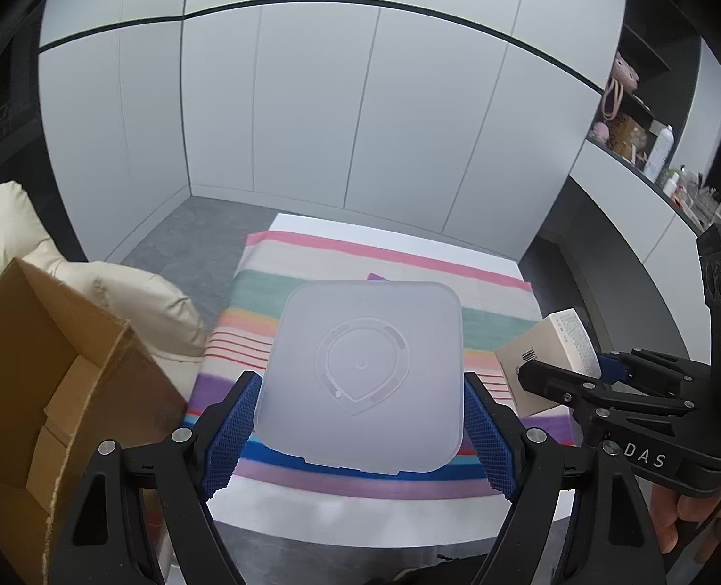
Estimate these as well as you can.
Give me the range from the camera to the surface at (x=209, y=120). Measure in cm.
approximately 105.4 cm

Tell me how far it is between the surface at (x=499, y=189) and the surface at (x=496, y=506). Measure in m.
approximately 1.158 m

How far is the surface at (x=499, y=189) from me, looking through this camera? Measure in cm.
approximately 107.1 cm

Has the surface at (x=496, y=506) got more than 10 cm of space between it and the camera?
yep

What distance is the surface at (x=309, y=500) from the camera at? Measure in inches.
approximately 9.6 in

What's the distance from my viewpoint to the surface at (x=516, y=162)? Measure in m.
approximately 0.964 m

